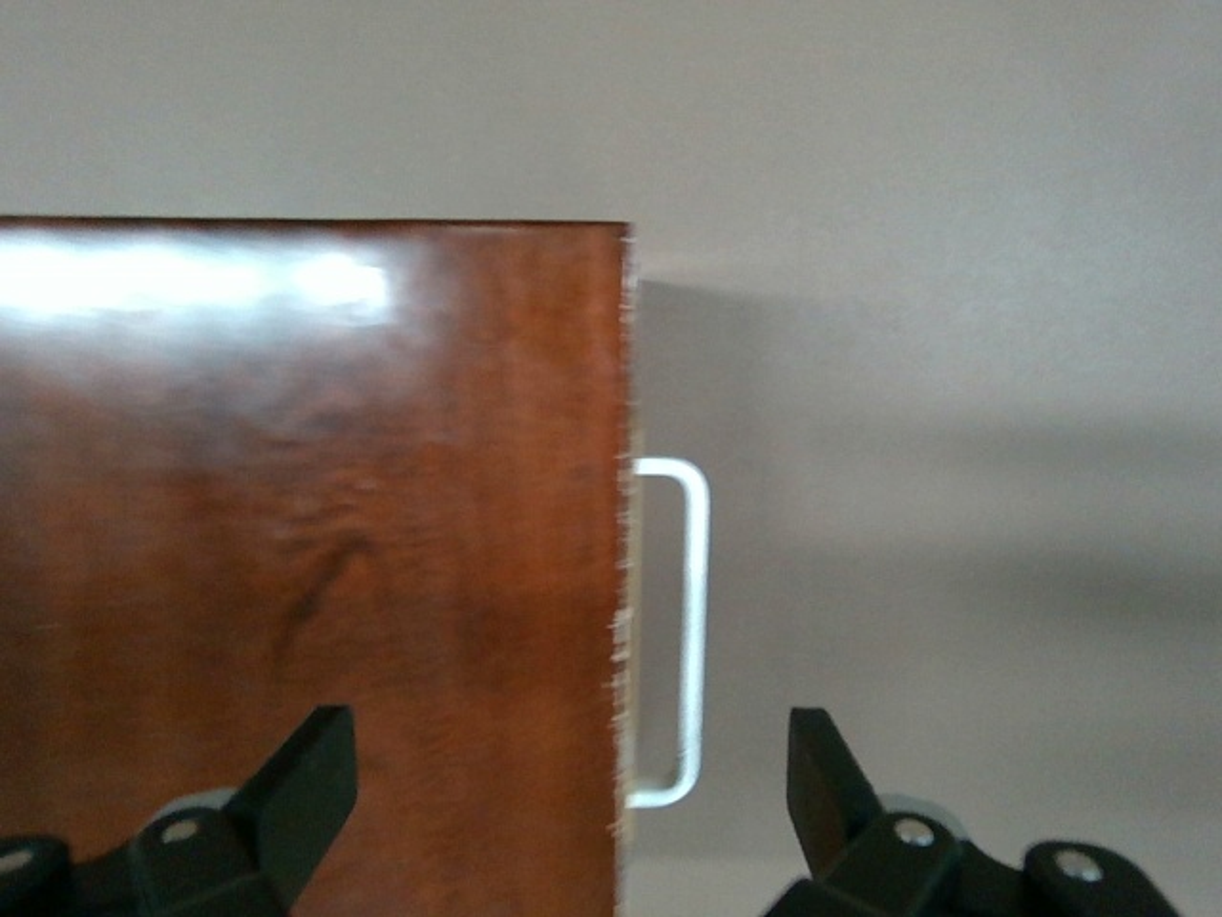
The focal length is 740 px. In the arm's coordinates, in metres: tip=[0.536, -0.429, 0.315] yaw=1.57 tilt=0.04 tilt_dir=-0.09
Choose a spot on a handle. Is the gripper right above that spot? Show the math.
Handle: pixel (652, 793)
Where the gripper would land: (590, 596)
Offset right in the image ~ 0.028 m
Offset up in the image ~ -0.209 m
Image right, in the arm's axes = (cos(yaw), sin(yaw)) = (cos(1.57), sin(1.57)) = (0.001, 1.000)
Image up, in the arm's axes = (-sin(yaw), cos(yaw)) = (-1.000, 0.001)
Move = offset right * image right + offset up * image up = 0.028 * (0.001, 1.000) + (-0.209) * (-1.000, 0.001) = (0.209, 0.028) m
New position = tip + move = (0.536, -0.429) + (0.209, 0.028) = (0.745, -0.401) m
Distance to move = sqrt(0.209**2 + 0.028**2) = 0.211 m
Lined up (within 0.02 m)? 0.211 >= 0.02, so no
